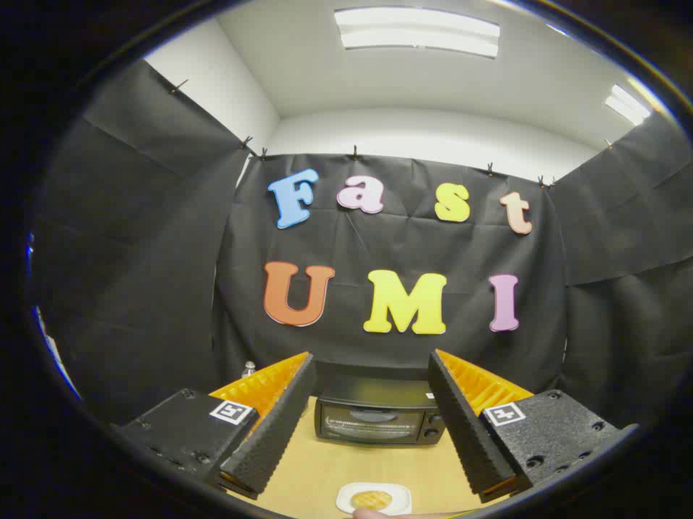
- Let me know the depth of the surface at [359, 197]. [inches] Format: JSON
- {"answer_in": 43.7}
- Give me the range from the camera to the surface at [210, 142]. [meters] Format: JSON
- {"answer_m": 0.853}
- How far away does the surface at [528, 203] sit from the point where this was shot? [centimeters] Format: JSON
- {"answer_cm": 101.3}
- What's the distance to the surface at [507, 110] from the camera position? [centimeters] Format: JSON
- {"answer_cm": 139.3}
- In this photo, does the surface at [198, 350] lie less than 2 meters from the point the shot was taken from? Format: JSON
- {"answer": true}
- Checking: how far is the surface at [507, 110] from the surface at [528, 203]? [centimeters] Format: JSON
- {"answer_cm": 151.2}
